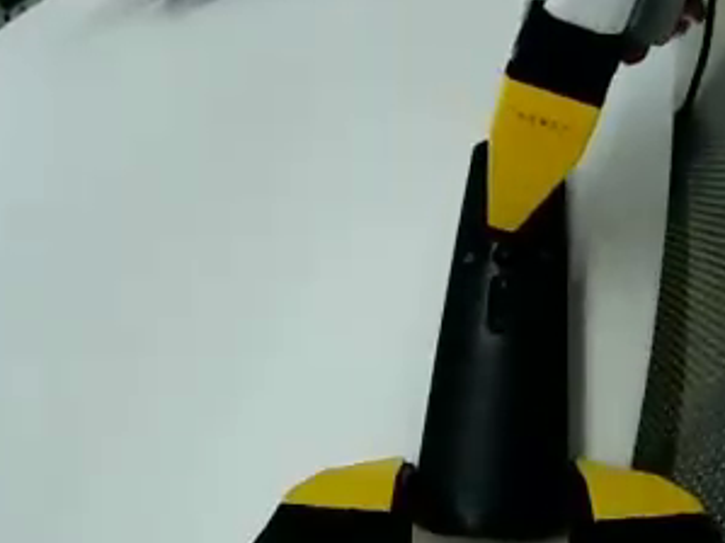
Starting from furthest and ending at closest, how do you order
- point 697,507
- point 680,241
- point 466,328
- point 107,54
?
point 107,54
point 680,241
point 466,328
point 697,507

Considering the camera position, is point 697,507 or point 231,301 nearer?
point 697,507

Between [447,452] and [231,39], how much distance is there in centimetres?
34.9

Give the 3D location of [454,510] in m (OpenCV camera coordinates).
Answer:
(0.018, 0.056, 0.110)

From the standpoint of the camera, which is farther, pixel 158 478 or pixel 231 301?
pixel 231 301

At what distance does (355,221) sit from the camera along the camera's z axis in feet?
0.657

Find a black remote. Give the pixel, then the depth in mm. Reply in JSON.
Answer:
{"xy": [491, 335], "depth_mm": 133}

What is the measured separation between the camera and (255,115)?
0.895 feet

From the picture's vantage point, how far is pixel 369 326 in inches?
6.60

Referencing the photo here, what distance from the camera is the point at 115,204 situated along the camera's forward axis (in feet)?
0.805

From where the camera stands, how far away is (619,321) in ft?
0.480

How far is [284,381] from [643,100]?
0.694 ft

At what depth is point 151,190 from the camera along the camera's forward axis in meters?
0.246

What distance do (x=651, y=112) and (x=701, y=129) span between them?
0.114ft

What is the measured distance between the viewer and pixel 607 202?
7.05 inches

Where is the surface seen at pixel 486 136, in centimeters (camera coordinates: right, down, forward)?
(5.5, -6.1, 22.1)

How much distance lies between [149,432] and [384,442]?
81 mm

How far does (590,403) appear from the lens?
0.434ft
